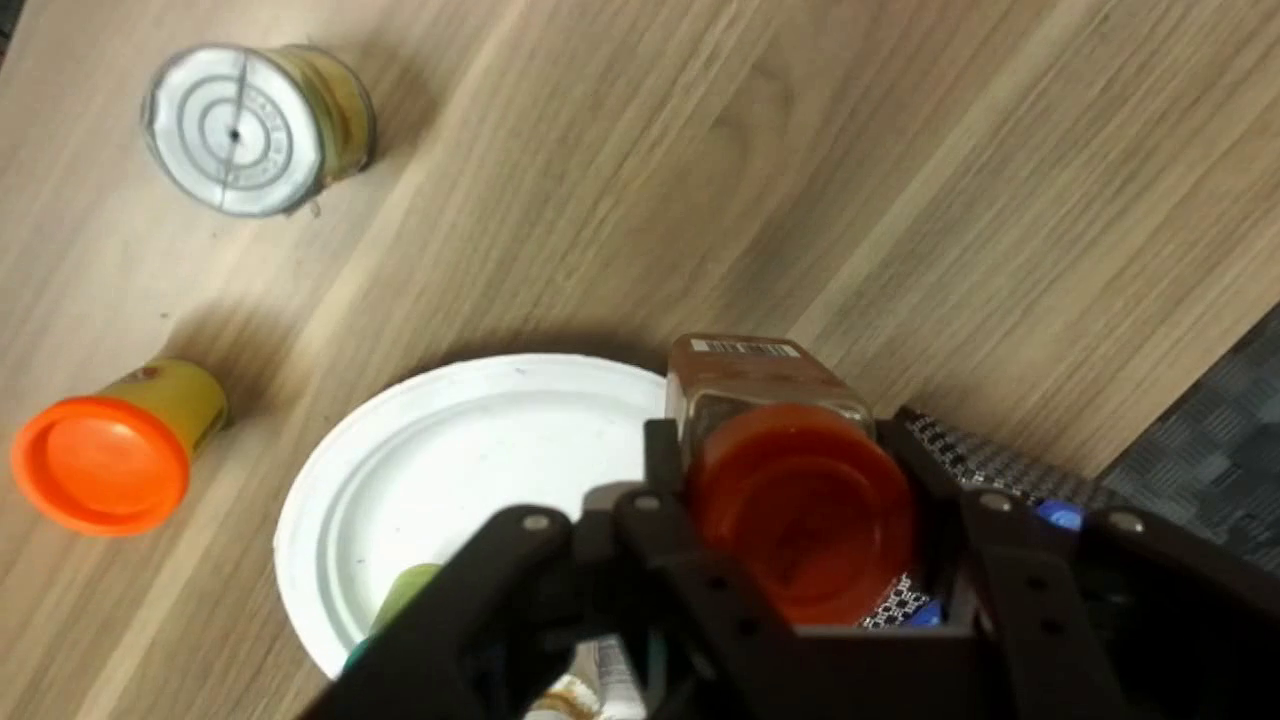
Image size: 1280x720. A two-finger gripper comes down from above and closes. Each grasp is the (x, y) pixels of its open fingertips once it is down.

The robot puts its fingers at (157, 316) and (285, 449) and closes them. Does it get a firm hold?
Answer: No

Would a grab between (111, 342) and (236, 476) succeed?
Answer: Yes

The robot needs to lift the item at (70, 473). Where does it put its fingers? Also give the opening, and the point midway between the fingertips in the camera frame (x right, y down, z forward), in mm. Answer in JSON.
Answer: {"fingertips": [[57, 360], [229, 491]], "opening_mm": 73, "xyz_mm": [-182, 24, 269]}

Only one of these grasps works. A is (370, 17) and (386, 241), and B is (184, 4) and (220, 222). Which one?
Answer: B

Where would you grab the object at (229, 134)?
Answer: [[223, 6], [319, 233]]

